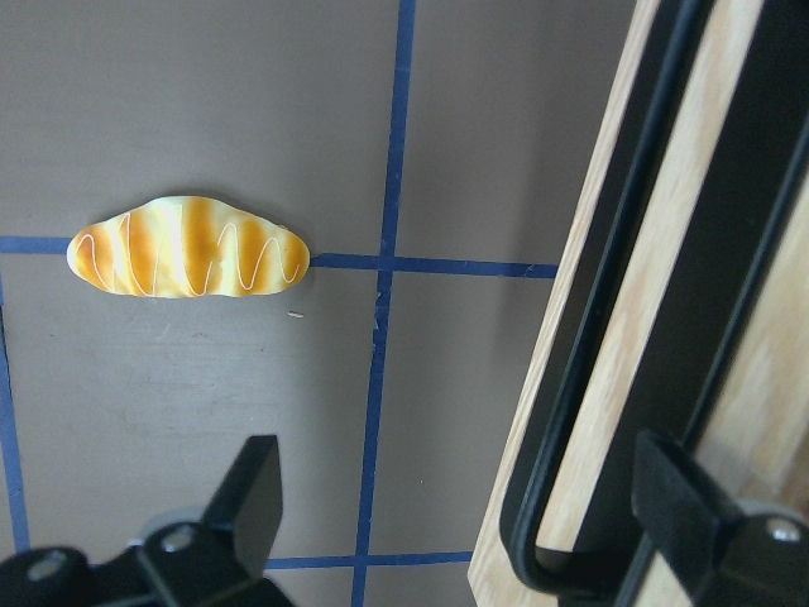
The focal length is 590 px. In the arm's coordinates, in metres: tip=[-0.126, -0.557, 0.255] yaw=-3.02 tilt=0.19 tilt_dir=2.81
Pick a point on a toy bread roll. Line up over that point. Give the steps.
Toy bread roll: at (178, 245)
Where the gripper would land: (379, 263)
Error right in the picture ≈ -0.111 m
Error up in the picture ≈ 0.024 m
Picture right, in the arm's axes = (cos(yaw), sin(yaw)) = (cos(-3.02), sin(-3.02)) = (-0.993, -0.121)
Picture up, in the arm's axes = (-sin(yaw), cos(yaw)) = (0.121, -0.993)
Move = error right × picture right + error up × picture up = -0.111 × (-0.993, -0.121) + 0.024 × (0.121, -0.993) = (0.113, -0.010) m
New position = tip + move = (-0.126, -0.557) + (0.113, -0.010) = (-0.013, -0.567) m
Distance to move = √(0.113² + (-0.010)²) = 0.113 m
Lined up before moving (within 0.02 m)? 0.113 ≥ 0.02, so no
